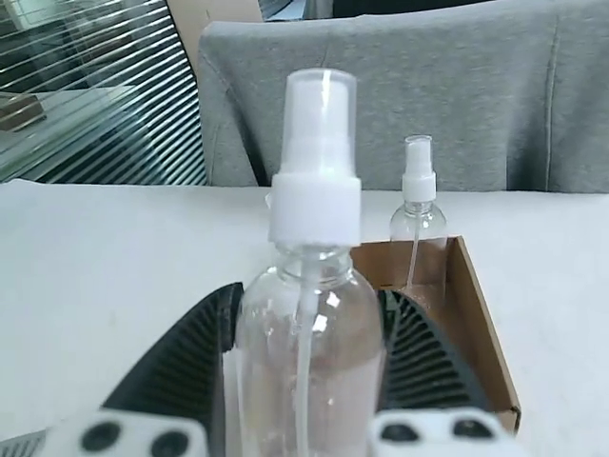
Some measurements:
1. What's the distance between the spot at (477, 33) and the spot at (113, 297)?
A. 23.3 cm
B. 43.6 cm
B
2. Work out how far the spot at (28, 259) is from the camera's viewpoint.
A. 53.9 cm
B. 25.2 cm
A
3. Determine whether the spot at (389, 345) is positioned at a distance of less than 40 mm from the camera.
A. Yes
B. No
B
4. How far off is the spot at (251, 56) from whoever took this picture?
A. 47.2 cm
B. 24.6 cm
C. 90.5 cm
A
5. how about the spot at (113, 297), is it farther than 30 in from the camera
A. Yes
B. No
B
